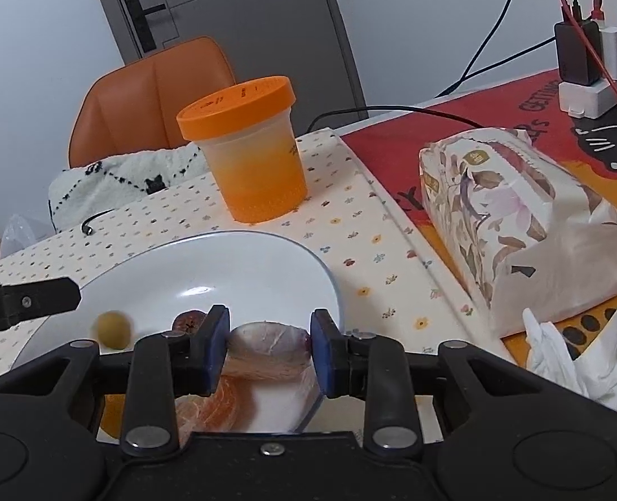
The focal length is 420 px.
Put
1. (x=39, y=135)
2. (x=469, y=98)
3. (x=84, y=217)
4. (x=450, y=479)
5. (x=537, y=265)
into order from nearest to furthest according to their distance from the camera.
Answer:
(x=450, y=479) < (x=537, y=265) < (x=469, y=98) < (x=84, y=217) < (x=39, y=135)

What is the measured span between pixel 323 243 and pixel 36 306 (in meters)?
0.202

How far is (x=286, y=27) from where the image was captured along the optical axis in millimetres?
1536

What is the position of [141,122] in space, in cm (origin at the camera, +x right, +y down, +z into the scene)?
(-38.4, -29.4, 89.2)

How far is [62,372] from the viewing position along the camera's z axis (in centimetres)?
7.9

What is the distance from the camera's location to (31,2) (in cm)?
118.8

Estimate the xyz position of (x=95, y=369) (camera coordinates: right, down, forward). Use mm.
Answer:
(-46, 27, 82)

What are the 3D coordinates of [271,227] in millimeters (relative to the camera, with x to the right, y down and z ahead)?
(-31, -19, 355)

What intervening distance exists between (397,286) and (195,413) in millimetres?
134

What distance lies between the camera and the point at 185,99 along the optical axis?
0.848 m

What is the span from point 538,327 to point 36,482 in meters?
0.168

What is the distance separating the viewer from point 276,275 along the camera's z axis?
0.819ft

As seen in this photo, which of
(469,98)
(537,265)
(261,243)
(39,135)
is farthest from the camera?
(39,135)

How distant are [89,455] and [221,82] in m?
0.829

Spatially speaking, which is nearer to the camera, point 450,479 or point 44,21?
point 450,479

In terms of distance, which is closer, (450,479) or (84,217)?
(450,479)

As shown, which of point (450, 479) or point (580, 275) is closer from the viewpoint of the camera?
point (450, 479)

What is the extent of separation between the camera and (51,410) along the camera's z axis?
5.8cm

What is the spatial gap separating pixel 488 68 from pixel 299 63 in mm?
991

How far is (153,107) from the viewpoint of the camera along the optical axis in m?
0.884

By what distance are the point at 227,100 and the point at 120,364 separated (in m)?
0.286

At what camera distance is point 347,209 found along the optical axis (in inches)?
13.19

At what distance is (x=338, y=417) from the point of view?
187 millimetres
